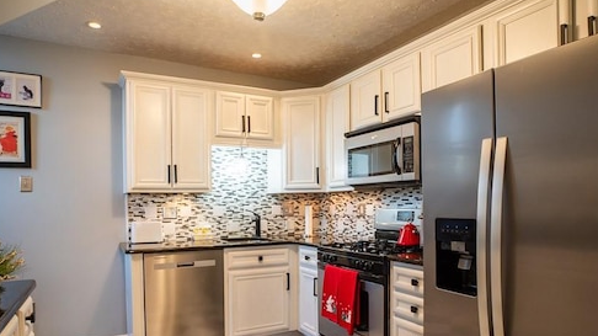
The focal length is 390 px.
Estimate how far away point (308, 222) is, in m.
3.752
